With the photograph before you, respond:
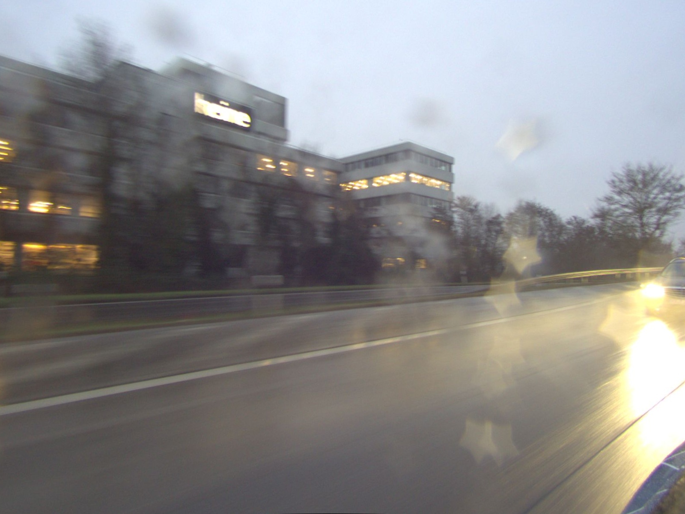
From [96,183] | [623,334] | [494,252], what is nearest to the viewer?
[623,334]

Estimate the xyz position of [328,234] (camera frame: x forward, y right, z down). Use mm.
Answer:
(33553, -1111, -1676)

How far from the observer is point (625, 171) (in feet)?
123

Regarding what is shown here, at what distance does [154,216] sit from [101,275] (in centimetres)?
438

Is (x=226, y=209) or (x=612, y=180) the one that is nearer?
(x=226, y=209)

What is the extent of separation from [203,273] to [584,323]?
24.7 meters

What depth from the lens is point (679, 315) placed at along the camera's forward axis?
11.2m

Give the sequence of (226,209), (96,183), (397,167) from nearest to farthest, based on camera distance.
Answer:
(96,183) < (226,209) < (397,167)

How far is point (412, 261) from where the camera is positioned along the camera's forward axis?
4899cm

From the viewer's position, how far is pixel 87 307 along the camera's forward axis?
14614 mm

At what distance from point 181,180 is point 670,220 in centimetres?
4021

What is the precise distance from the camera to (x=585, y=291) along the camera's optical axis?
18.0 meters

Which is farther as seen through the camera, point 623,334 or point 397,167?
point 397,167

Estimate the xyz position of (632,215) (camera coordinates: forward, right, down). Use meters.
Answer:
(37.05, 24.92, -3.42)

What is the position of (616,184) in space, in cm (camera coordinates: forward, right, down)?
(3769, 2397, -613)

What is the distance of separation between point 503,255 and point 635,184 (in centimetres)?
1894

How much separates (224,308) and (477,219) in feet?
153

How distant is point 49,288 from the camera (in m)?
20.3

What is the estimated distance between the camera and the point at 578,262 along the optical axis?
232 ft

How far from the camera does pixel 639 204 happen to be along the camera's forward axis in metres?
38.0

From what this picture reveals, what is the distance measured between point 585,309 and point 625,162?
3250cm

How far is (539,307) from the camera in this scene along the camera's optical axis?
474 inches

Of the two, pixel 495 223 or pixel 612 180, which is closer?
pixel 612 180
